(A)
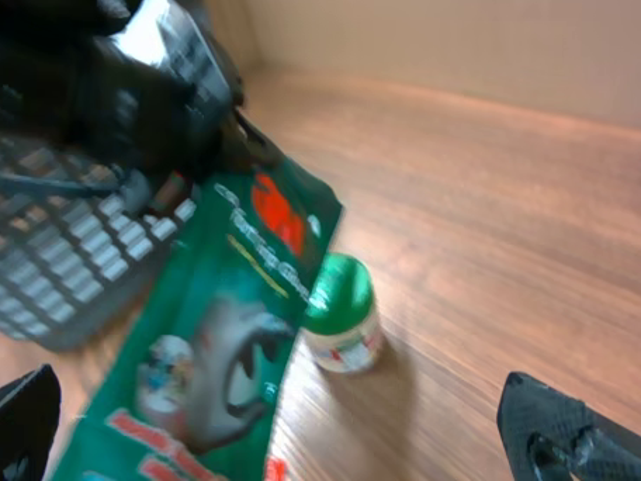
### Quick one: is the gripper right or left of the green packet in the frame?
Right.

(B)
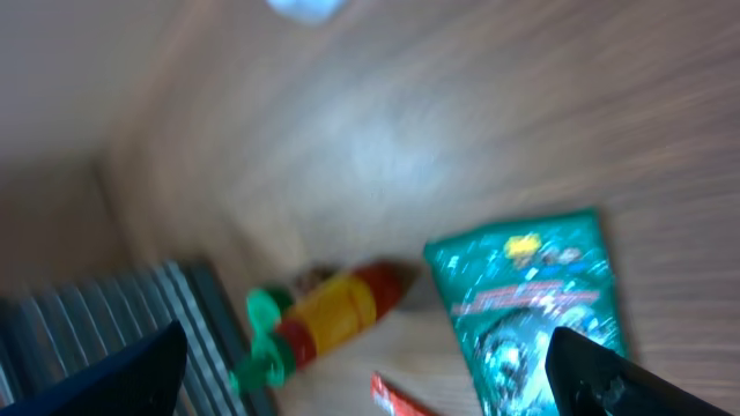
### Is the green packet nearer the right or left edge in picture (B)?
Right.

